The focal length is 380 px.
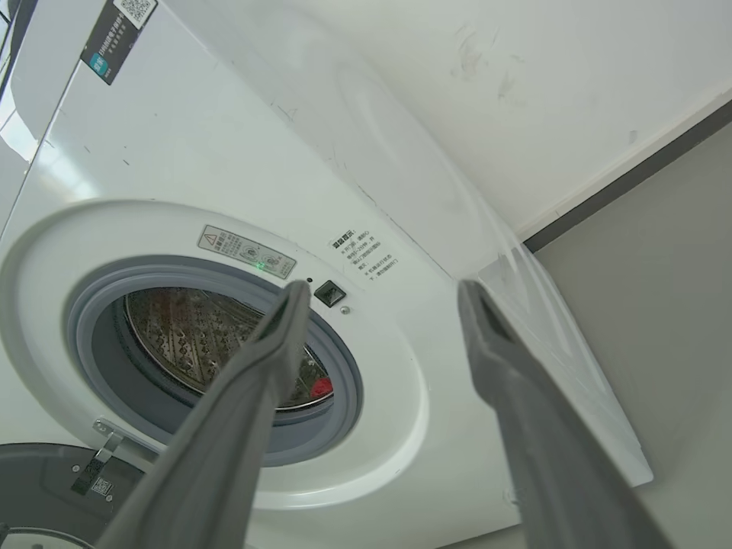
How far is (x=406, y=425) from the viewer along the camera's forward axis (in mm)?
449

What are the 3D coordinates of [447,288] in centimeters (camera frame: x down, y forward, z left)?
(1.1, 31.0, -6.7)

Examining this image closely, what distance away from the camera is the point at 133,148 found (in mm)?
271

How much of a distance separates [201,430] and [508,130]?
34.23 inches

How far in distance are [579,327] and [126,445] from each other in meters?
0.783

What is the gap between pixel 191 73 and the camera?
0.238m

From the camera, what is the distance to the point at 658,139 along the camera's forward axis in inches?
29.69

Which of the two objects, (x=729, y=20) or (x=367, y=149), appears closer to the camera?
(x=367, y=149)

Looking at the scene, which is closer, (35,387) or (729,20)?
(35,387)

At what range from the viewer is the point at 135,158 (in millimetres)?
275

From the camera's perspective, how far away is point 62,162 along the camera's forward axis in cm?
28.5

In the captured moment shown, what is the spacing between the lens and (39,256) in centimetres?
35.8

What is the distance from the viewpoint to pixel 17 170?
293 mm

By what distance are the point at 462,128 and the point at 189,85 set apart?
26.61 inches

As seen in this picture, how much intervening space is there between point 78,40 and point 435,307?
0.313 meters

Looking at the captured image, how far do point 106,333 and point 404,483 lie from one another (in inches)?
16.48

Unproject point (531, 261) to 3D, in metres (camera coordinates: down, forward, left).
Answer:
(-0.027, 0.772, -0.343)

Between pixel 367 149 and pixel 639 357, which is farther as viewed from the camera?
pixel 639 357

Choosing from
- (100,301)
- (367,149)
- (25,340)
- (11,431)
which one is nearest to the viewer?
(367,149)

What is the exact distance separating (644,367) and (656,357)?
0.072 ft

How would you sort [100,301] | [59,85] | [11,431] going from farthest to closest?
[11,431], [100,301], [59,85]

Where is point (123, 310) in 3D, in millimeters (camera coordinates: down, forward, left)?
(46, 491, 312)

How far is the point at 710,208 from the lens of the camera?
0.648m
